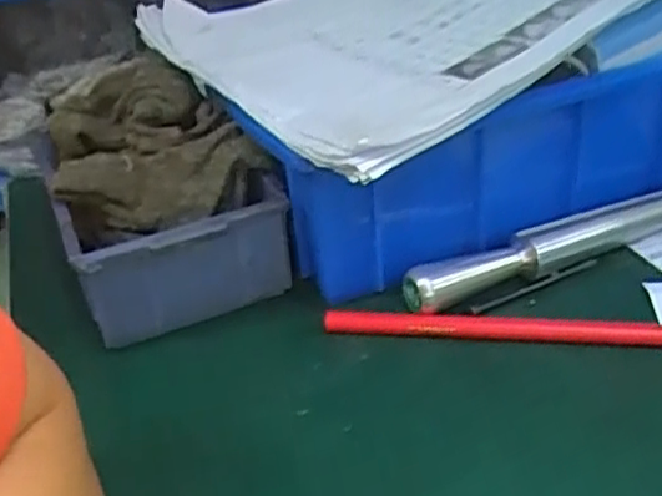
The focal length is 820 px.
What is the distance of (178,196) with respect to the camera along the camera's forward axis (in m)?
0.391

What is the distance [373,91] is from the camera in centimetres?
38.0

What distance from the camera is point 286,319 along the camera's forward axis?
0.385 meters

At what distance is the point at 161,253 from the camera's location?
35.4 centimetres

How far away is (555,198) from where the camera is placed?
395mm

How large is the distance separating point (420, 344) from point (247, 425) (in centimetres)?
8.2

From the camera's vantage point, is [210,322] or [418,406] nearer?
[418,406]

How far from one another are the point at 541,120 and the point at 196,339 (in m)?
0.186

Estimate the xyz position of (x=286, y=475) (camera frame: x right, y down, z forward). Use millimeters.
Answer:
(-17, 85, 307)

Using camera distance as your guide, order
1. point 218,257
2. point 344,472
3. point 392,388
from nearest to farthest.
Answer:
point 344,472
point 392,388
point 218,257

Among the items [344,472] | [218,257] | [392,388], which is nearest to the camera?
[344,472]

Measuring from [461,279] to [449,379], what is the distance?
52mm

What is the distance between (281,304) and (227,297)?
1.02 inches

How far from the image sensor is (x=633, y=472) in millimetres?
287

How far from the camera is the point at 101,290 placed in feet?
1.171

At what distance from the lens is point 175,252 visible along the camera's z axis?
35.6 cm

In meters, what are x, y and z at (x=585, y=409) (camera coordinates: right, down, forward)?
(0.098, 0.062, 0.312)

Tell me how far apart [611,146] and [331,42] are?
0.147m

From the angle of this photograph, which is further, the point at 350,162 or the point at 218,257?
the point at 218,257

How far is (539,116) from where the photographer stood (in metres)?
0.360

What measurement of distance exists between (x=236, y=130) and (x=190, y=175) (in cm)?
3.2

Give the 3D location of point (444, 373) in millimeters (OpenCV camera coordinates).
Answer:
(47, 52, 341)

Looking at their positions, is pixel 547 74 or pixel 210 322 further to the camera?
pixel 210 322
